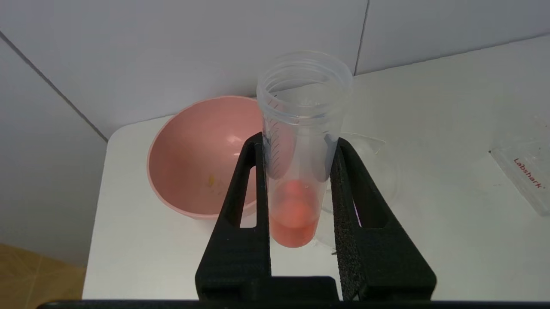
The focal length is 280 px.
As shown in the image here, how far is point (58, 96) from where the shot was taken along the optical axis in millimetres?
346

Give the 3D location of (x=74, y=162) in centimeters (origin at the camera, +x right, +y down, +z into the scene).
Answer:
(-32.9, 1.7, 45.6)

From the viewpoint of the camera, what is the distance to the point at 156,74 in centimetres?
35.5

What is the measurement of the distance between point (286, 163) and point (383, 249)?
0.050 m

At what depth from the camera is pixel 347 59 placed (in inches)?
16.12

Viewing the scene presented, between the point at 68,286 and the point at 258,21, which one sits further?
the point at 68,286

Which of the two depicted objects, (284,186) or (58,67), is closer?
(284,186)

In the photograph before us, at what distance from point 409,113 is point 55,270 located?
134.2cm

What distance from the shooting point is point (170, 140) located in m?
0.319

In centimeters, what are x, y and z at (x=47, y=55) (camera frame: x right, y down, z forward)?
(-24.6, -10.6, 30.1)

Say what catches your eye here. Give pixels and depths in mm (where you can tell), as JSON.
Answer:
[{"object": "pink bowl", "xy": [194, 163], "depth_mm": 343}, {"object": "clear beaker", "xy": [377, 163]}]

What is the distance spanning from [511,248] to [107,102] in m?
0.502

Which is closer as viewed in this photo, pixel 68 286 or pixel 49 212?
pixel 49 212

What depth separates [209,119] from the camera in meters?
0.341

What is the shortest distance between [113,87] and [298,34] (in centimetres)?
24.9

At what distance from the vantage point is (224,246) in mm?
75

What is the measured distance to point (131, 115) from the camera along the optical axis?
1.316 feet

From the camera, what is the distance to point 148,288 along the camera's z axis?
294 millimetres
